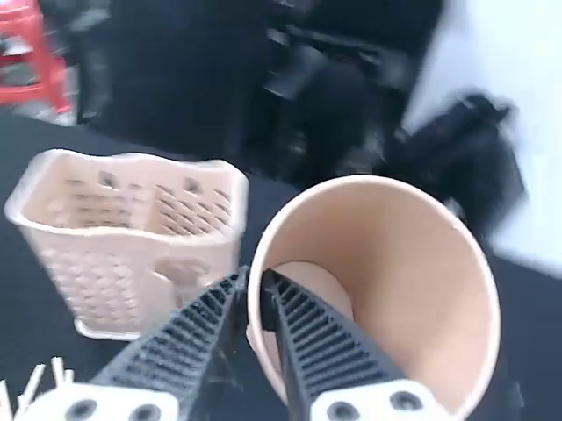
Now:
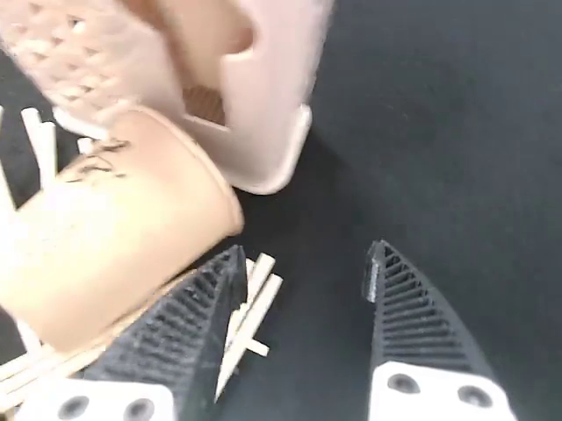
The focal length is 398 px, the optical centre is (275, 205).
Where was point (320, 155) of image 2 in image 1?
[245, 359]
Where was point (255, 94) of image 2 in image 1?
hidden
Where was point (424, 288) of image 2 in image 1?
on the gripper
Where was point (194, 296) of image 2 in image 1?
on the gripper
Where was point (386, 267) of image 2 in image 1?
on the gripper
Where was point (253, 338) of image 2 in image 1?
out of view
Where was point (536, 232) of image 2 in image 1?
hidden
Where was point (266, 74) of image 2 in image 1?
hidden
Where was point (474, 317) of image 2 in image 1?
out of view
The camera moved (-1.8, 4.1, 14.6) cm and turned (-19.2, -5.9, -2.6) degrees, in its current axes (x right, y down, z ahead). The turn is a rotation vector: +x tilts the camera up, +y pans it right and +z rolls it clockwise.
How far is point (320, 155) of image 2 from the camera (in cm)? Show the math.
Same point in image 1: (245, 359)
Lens distortion: small
With the camera's turn undone = (245, 359) rotated by (19.2, 5.9, 2.6) degrees = (283, 218)
Disparity in y = 218 − 155 = 63 px
Pixels from centre = 218 − 205 = 13 px
Depth = (focal length × move down − pixels from centre × move ahead) ÷ disparity = (398 × 4.1 − 13 × 14.6) ÷ 63 = (1631.8 − 189.8) ÷ 63 = 1442 ÷ 63 = 22.9 cm
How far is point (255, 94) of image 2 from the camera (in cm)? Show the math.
Same point in image 1: hidden, so can't triangulate
Estimated depth ≈ 14.6 cm
